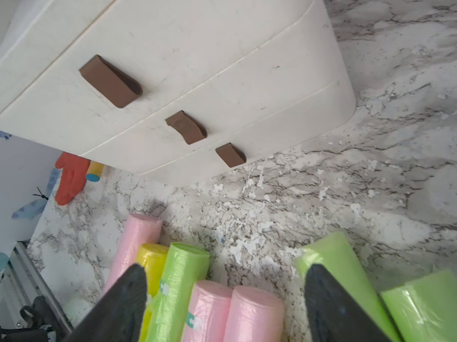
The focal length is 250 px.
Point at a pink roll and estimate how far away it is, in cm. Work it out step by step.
Location: (204, 328)
Edge pixels: (186, 320), (225, 329)
Span in the image = √((225 − 186)² + (329 − 320)²) = 40 px
Actual span ≈ 4.0 cm
Depth = focal length × actual span ÷ span in the image = 250 × 4.0 ÷ 40 = 25.0 cm
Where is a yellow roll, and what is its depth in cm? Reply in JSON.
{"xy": [152, 253], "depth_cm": 30.5}
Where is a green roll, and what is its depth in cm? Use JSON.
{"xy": [448, 334], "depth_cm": 15.4}
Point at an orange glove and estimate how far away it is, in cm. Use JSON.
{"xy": [74, 165], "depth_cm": 54.2}
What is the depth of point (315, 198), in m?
0.264
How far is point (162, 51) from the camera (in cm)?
16.4
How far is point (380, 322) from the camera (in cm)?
17.9
